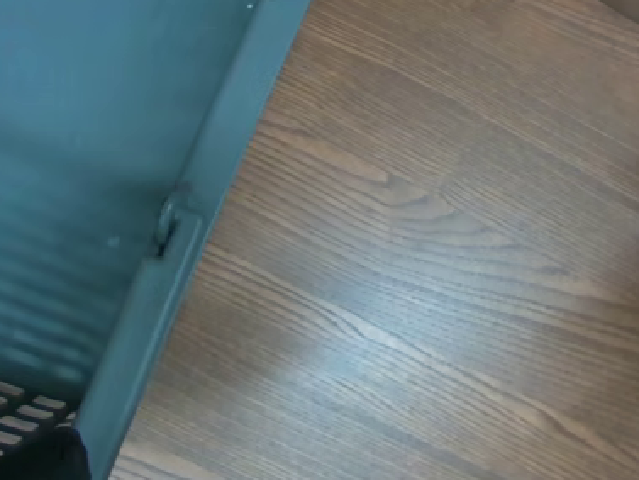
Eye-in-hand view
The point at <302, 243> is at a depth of 18in.
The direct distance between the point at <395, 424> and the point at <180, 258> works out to 13in.
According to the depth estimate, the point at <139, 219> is 18in from the camera.
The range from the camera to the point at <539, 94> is 20in.
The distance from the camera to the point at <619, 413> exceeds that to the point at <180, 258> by 11in.
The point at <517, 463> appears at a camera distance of 18in.
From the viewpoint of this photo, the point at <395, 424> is 18in away.
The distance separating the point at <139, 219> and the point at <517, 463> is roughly 15in.
